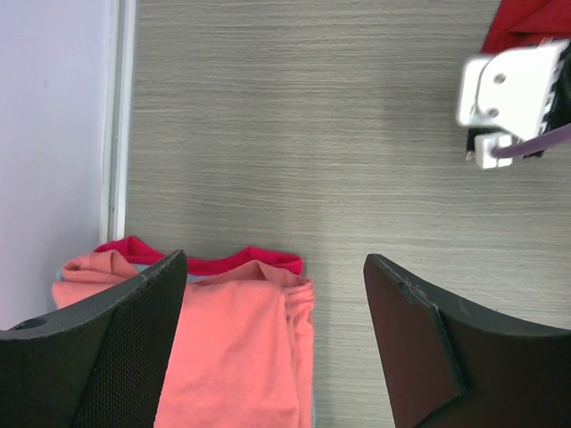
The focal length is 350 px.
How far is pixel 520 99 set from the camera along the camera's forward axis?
0.20m

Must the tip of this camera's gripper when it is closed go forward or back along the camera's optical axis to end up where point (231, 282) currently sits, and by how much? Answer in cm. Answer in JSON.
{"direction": "forward", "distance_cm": 15.9}

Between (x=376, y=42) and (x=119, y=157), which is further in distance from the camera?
(x=119, y=157)

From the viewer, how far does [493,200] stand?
1.189 feet

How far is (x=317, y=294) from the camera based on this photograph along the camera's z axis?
0.38 metres

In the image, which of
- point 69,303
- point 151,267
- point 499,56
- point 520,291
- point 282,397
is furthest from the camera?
point 520,291

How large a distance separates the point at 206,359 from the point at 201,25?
0.35m

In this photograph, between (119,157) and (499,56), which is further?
(119,157)

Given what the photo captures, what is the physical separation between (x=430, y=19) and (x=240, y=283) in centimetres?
33.9

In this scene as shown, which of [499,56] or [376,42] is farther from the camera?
[376,42]

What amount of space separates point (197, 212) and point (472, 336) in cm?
35.2

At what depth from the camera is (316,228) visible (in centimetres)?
37.9

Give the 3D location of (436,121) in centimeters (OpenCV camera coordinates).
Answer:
(15.9, -10.0, 36.9)

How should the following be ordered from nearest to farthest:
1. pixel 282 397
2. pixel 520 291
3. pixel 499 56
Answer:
pixel 499 56, pixel 282 397, pixel 520 291

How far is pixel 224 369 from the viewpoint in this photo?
11.93 inches

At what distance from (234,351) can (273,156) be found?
20.3 cm

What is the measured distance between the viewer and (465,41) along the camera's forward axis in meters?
0.37

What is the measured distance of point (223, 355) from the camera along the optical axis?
30.3cm

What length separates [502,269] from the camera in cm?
36.1

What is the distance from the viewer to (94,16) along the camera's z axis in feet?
1.33

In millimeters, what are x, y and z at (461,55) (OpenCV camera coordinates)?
(186, -170, 367)

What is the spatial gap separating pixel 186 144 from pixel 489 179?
0.33 meters

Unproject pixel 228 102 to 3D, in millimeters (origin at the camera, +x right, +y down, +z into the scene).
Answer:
(-64, -127, 389)

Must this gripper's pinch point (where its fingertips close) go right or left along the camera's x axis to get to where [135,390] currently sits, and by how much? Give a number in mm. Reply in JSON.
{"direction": "left", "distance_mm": 38}

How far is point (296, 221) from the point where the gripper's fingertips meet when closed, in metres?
0.23

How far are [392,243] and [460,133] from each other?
0.449ft

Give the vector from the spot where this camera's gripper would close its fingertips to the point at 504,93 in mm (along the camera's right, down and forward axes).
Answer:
(133, -91, 57)
